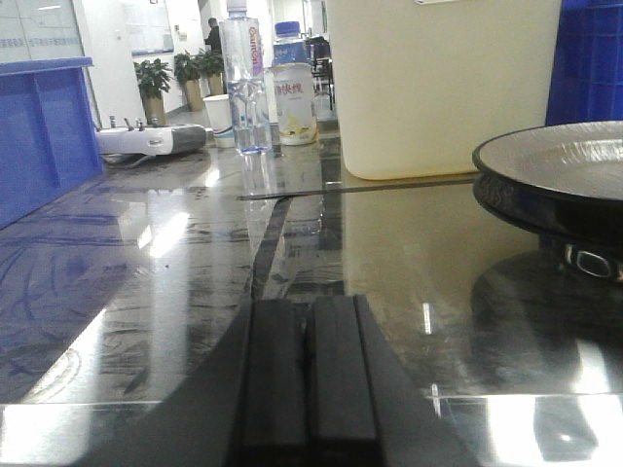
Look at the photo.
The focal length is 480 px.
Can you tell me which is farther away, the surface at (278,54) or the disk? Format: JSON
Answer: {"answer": "surface at (278,54)"}
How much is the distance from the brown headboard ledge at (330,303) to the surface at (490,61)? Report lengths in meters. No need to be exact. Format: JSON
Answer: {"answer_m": null}
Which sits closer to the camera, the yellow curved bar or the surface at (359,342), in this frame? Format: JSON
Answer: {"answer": null}
